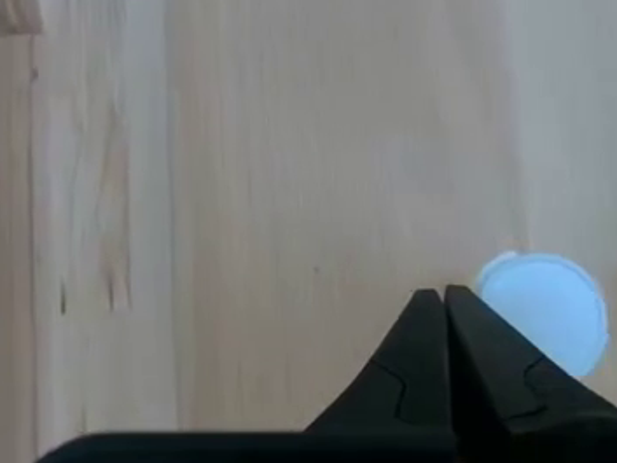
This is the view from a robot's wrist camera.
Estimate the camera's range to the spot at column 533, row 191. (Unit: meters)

~0.166 meters

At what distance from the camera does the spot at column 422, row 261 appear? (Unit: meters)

~0.167 meters

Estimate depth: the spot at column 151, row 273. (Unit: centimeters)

~32.7 centimeters

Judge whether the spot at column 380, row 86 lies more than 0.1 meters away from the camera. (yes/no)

Yes

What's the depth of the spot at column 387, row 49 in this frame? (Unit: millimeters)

~174 millimeters

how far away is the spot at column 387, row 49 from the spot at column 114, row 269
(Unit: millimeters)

~217 millimeters

